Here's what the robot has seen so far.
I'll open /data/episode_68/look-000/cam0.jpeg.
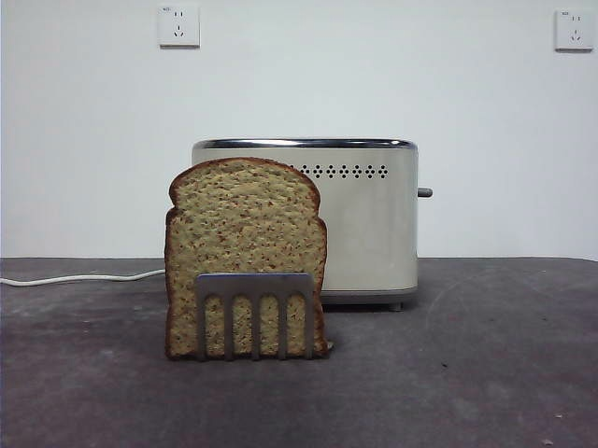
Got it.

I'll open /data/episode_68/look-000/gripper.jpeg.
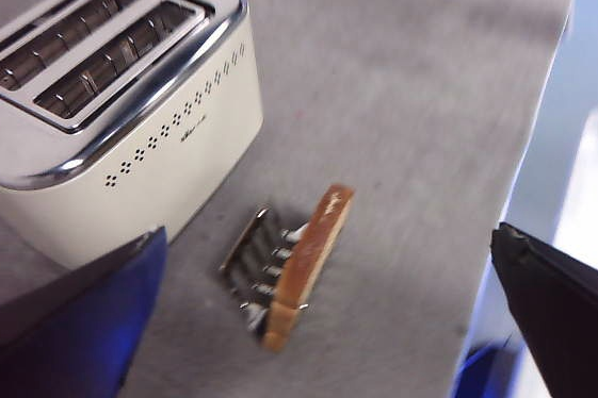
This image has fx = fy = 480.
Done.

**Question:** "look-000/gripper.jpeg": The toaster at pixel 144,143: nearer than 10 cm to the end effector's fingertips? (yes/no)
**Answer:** No

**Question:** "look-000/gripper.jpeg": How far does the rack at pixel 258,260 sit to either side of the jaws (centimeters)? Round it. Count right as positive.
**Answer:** -7

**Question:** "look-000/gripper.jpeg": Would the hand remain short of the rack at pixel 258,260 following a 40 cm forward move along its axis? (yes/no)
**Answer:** No

